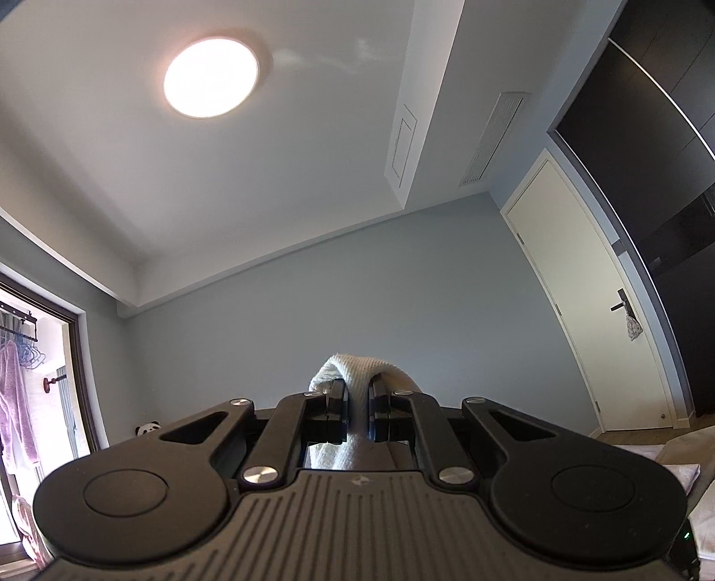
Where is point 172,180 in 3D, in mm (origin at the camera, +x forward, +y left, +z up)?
(1735, 1166, 724)

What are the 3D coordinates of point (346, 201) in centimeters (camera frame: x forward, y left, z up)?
(259.6, 11.3, 76.8)

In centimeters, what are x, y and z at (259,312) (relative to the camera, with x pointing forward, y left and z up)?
(236.6, 73.6, -11.5)

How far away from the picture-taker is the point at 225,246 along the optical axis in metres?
2.43

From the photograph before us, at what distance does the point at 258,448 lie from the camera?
70 mm

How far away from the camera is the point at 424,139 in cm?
178.3

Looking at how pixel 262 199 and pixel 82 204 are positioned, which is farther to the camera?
pixel 262 199

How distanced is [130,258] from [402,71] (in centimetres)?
238.2

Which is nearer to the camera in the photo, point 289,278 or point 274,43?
point 274,43

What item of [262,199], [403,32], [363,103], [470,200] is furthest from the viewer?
[470,200]

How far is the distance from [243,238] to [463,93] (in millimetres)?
1871

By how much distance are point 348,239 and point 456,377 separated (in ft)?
4.38

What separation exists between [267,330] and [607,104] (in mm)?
2734

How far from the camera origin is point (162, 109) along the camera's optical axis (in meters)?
1.27

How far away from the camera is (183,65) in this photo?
3.415ft

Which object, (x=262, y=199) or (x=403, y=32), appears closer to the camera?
(x=403, y=32)

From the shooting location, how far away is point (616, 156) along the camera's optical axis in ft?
4.73

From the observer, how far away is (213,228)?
232.2cm

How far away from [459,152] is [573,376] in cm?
197.2

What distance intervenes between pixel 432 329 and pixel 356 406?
7.617 feet

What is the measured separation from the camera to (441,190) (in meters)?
2.47

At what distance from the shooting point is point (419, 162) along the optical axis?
2022 millimetres

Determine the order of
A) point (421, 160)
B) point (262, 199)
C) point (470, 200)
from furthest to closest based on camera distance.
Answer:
point (470, 200) → point (262, 199) → point (421, 160)
